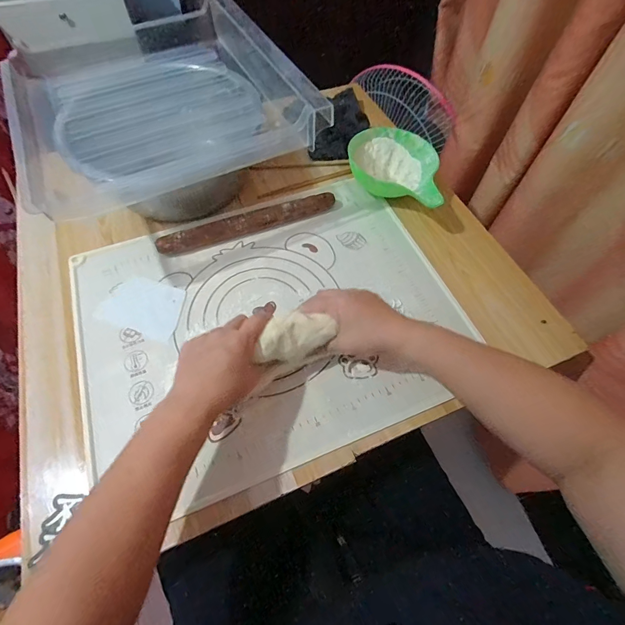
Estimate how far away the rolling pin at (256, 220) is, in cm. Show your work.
Edges: (157, 249), (334, 198)
Actual size ≈ 28.8 cm
Apparent size = sqrt((334 - 157)^2 + (249 - 198)^2) = 184 px
Focal length ≈ 350 px
Distance = focal length * actual size / apparent size = 350 * 28.8 / 184 = 54.8 cm
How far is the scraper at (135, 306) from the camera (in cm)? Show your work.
Edges: (100, 303), (175, 329)
Actual size ≈ 11.2 cm
Apparent size = sqrt((175 - 100)^2 + (329 - 303)^2) = 79 px
Distance = focal length * actual size / apparent size = 350 * 11.2 / 79 = 49.6 cm
